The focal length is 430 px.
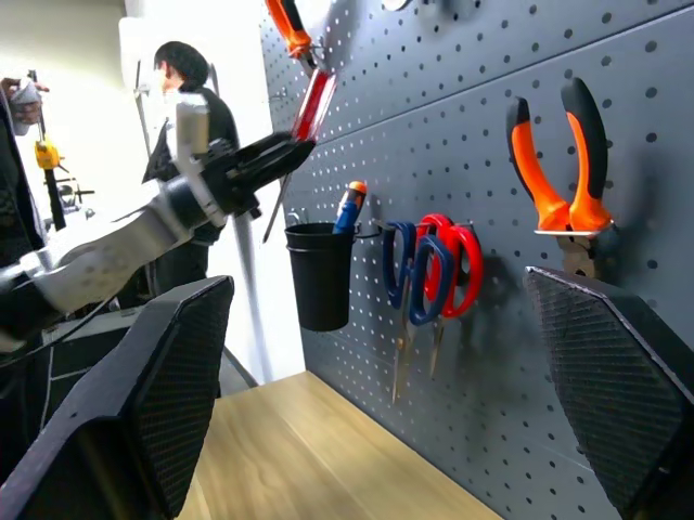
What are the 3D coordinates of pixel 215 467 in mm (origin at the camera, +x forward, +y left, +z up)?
(554, 165, -273)

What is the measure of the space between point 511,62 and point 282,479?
0.497 metres

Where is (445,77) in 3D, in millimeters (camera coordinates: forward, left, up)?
(381, -94, 164)

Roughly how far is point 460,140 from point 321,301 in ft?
0.767

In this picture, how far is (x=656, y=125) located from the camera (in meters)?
0.236

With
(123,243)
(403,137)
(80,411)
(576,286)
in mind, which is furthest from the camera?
(403,137)

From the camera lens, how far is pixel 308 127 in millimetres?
393

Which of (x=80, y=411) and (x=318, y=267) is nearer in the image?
(x=80, y=411)

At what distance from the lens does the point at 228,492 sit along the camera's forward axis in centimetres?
50.2

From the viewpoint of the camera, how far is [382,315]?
55.5cm

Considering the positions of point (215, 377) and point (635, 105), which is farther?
point (635, 105)

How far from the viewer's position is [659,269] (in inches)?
9.76

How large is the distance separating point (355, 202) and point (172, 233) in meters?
0.190

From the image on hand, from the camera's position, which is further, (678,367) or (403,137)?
(403,137)

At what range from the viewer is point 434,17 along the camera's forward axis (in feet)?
1.243

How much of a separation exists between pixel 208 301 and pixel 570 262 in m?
0.266

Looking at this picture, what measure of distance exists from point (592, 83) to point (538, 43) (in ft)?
0.178

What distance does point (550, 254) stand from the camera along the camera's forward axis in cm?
31.2

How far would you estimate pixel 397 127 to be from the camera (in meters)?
0.456

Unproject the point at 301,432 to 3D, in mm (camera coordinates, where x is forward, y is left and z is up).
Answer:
(598, 55, -244)

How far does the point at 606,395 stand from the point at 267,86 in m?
0.798

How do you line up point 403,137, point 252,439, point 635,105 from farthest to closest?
point 252,439, point 403,137, point 635,105

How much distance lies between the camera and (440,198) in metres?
0.414
